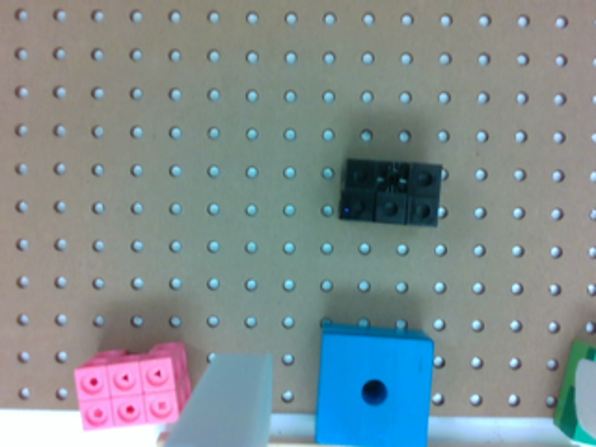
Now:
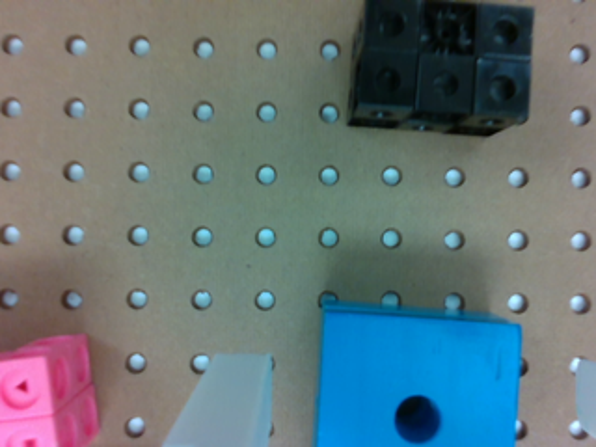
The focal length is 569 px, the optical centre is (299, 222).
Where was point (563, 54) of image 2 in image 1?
[470, 175]
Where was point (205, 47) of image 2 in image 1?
[252, 170]
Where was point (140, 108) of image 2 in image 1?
[213, 208]
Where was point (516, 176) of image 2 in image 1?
[440, 248]
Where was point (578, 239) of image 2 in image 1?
[477, 286]
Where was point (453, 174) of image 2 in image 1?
[402, 247]
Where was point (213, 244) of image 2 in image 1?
[257, 289]
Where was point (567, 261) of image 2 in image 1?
[469, 300]
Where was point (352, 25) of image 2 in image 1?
[341, 157]
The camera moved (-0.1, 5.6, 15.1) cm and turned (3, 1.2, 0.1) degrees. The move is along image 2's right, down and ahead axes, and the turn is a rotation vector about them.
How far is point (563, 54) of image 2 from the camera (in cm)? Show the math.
Match in image 1: (470, 175)
Lens distortion: small
With the camera's turn undone = (470, 175) rotated by (-3, -1.2, -0.1) degrees = (457, 205)
Parallax in y = 205 - 54 = 151 px
Pixels from centre = 205 - 222 = -17 px
Depth = (focal length * move down - pixels from centre * move ahead) / parallax = (569 * 5.6 - (-17) * 15.1) / 151 = (3186.4 - (-256.7)) / 151 = 3443.1 / 151 = 22.8 cm
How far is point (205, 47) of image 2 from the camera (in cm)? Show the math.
Match in image 1: (252, 170)
Lens distortion: small
With the camera's turn undone = (252, 170) rotated by (-3, -1.2, -0.1) degrees = (240, 200)
Parallax in y = 200 - 47 = 153 px
Pixels from centre = 200 - 222 = -22 px
Depth = (focal length * move down - pixels from centre * move ahead) / parallax = (569 * 5.6 - (-22) * 15.1) / 153 = (3186.4 - (-332.2)) / 153 = 3518.6 / 153 = 23.0 cm
